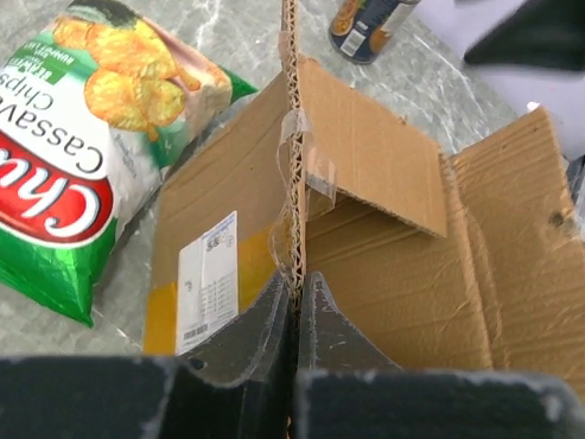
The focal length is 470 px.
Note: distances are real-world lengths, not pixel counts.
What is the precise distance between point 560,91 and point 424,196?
52.4cm

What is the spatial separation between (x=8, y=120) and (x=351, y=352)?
12.59 inches

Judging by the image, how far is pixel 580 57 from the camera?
29.0cm

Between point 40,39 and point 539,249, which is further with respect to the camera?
point 40,39

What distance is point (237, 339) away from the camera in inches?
3.51

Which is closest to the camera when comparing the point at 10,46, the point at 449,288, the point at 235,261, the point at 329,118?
the point at 235,261

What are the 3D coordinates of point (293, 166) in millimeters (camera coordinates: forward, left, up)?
(150, -1, 17)

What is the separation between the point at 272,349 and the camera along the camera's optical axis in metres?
0.08

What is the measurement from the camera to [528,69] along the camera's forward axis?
311 millimetres

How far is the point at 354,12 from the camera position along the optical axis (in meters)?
0.54

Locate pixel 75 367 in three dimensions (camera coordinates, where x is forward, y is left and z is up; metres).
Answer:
(0.035, 0.016, -0.011)

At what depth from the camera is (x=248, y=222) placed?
221 millimetres

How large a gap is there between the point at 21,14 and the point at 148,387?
514mm

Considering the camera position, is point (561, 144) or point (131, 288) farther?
point (561, 144)

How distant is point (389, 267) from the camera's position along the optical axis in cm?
34.1

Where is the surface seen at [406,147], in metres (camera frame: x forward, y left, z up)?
(0.307, -0.076, 0.048)

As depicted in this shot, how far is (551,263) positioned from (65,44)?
36.7cm

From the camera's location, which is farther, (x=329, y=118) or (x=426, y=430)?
(x=329, y=118)

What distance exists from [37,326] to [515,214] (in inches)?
13.61

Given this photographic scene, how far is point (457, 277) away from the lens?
302 mm

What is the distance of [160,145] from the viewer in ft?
1.21

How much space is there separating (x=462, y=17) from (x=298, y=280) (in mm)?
698

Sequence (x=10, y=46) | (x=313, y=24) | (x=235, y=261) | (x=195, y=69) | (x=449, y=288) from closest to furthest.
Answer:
(x=235, y=261), (x=449, y=288), (x=195, y=69), (x=10, y=46), (x=313, y=24)
